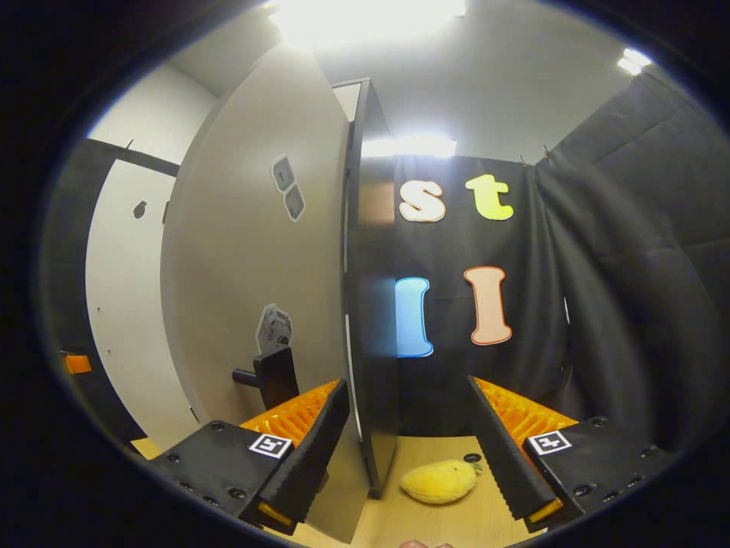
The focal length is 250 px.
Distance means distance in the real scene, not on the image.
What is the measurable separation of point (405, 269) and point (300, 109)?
0.674 m

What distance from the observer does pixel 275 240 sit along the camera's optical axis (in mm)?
186

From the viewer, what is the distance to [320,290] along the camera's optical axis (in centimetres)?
26.1

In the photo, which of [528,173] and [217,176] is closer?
[217,176]

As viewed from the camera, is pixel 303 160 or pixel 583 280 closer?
pixel 303 160

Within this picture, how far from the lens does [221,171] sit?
0.120 metres

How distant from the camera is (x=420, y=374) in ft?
2.376

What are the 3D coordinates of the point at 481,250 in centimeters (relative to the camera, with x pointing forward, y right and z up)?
(80.2, 42.0, 9.9)

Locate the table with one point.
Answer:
(442,525)

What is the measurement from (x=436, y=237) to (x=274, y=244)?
0.738m

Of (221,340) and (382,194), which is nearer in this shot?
(221,340)

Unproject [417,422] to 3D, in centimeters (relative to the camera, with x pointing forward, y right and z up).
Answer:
(71.0, 16.7, -61.3)

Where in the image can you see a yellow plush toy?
[439,481]

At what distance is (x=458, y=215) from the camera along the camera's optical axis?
2.813 ft

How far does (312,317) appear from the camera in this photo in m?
0.239

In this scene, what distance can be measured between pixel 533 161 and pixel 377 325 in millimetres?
1287

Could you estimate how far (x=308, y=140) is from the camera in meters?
0.221

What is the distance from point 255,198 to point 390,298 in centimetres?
44.9

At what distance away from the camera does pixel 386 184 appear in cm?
54.5
